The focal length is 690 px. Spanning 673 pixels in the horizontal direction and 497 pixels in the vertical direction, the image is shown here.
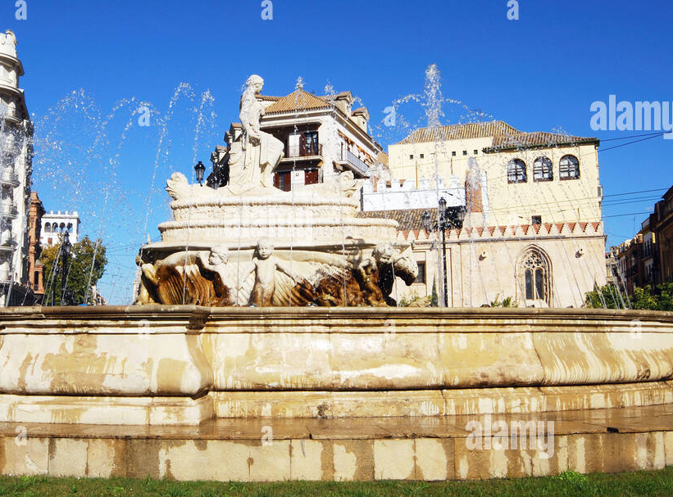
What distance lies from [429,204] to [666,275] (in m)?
19.7

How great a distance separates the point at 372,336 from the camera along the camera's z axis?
25.4 ft

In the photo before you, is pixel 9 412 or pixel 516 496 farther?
pixel 9 412

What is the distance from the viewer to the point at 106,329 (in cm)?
669

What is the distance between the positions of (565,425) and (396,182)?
58.3 meters

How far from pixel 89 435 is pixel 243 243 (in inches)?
256

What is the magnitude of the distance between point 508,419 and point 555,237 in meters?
50.0

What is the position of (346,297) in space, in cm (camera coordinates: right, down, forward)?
(15, 82, 1143)

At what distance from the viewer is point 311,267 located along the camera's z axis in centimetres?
1161

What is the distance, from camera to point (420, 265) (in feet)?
178

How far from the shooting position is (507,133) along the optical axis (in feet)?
230

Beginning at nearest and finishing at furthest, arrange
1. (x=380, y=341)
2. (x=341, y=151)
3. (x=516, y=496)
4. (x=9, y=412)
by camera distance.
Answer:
(x=516, y=496), (x=9, y=412), (x=380, y=341), (x=341, y=151)

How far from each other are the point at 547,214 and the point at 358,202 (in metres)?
53.1

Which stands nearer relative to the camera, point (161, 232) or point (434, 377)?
point (434, 377)

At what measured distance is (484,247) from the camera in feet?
183

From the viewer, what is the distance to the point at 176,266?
11.2m

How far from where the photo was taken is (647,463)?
20.6 ft

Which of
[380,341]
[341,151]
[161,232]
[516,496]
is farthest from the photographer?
[341,151]

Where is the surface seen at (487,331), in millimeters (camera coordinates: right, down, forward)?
(1702, 947, 8003)

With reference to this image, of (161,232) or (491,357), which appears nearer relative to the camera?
(491,357)

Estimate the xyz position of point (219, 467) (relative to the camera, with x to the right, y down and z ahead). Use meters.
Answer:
(-0.98, 1.83, 5.60)

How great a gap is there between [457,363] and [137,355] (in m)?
3.50

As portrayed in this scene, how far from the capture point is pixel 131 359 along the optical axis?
6.57 m
